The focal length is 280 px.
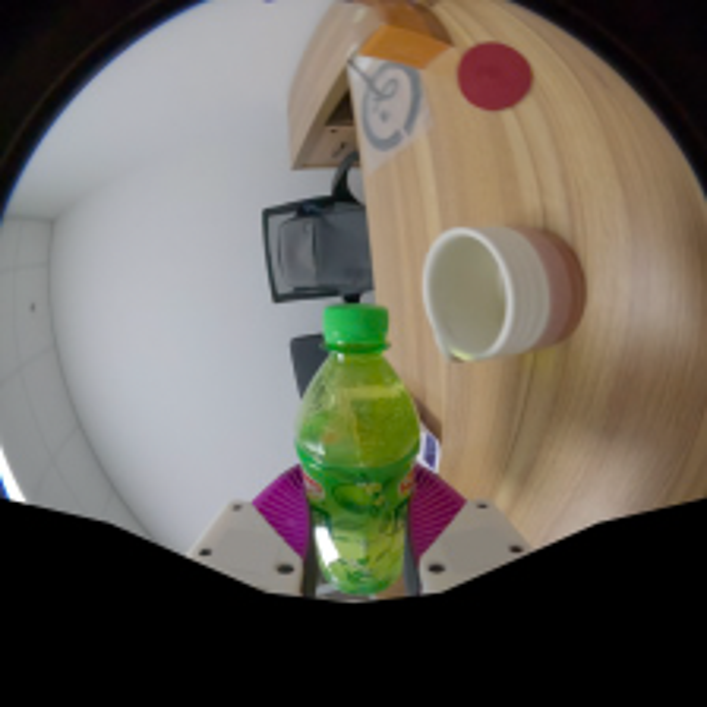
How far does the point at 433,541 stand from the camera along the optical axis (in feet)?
0.237

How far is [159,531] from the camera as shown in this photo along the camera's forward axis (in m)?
1.585

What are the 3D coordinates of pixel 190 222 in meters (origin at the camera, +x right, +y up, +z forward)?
(-0.888, 0.700, 1.170)

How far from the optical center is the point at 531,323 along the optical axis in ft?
0.374

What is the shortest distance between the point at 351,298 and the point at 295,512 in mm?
990

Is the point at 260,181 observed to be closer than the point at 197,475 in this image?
Yes

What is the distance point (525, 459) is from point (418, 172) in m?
0.315

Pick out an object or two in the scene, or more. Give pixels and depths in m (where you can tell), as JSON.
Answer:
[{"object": "plain white wall", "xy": [143, 254], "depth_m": 1.117}, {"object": "light wooden tabletop", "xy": [585, 190]}, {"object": "white round mug", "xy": [490, 291], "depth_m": 0.174}]

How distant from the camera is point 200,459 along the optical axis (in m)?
1.550

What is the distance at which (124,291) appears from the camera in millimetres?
1129

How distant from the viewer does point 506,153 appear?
0.142 meters

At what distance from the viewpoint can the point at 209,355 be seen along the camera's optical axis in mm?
1409

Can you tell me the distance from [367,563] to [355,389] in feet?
0.310

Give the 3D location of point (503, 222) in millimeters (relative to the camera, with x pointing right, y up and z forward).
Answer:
(116, 102, 176)

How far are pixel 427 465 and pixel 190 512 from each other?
7.257 ft

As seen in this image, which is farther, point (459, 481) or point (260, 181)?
point (260, 181)

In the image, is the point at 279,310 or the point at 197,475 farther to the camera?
the point at 197,475

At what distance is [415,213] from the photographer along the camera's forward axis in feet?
0.946
